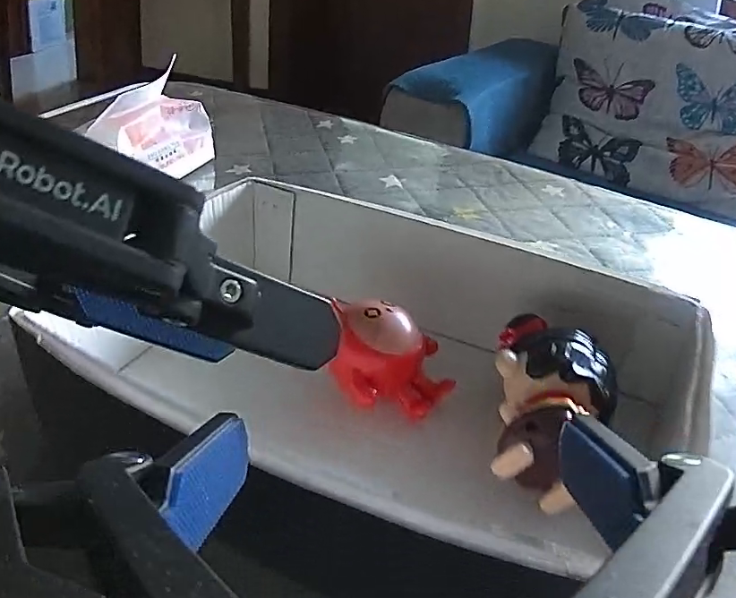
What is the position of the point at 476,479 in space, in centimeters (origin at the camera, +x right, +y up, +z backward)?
(4.9, -8.4, -29.6)

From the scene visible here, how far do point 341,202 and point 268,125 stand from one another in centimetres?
36.0

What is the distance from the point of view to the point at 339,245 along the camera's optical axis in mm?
389

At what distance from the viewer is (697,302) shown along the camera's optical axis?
0.303 m

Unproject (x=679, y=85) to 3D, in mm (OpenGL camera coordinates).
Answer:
(736, 503, -1395)

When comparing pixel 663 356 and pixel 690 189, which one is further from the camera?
pixel 690 189

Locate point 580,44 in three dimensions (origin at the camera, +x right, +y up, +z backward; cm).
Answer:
(53.2, 63.9, -152.3)

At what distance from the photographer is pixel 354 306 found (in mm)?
322

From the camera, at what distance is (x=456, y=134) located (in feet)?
4.329

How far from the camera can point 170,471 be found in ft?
0.317

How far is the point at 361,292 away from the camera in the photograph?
0.397 metres

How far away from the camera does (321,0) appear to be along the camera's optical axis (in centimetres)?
245.6

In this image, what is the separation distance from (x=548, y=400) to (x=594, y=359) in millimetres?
37

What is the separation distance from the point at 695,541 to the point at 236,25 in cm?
270.0

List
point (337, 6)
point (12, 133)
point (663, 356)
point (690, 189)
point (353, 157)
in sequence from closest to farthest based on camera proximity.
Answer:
point (12, 133) < point (663, 356) < point (353, 157) < point (690, 189) < point (337, 6)

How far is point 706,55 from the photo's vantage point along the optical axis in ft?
4.457

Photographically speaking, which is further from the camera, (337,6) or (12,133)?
(337,6)

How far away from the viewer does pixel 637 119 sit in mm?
1440

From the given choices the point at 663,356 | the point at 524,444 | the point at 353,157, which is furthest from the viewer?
the point at 353,157

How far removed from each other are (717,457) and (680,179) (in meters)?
1.245

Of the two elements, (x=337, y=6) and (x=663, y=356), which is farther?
(x=337, y=6)

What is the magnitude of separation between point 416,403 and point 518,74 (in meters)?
1.340

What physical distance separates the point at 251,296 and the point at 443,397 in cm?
21.2
